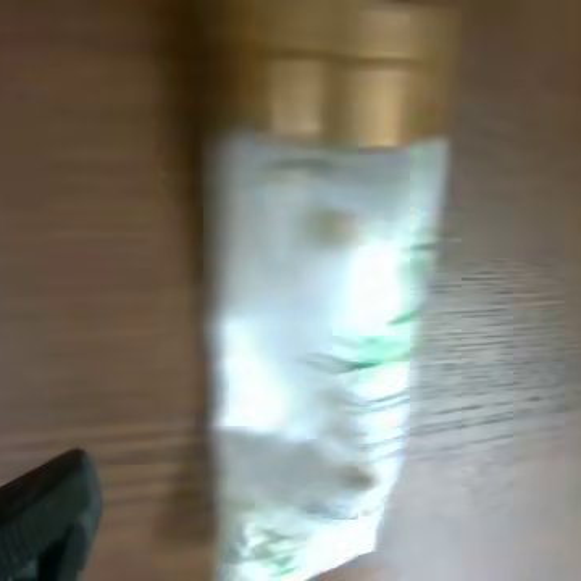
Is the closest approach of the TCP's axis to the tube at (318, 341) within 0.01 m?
Nope.
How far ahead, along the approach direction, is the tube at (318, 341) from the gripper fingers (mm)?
86 mm in the pointing direction.
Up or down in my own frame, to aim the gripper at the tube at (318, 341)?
You'd move down.
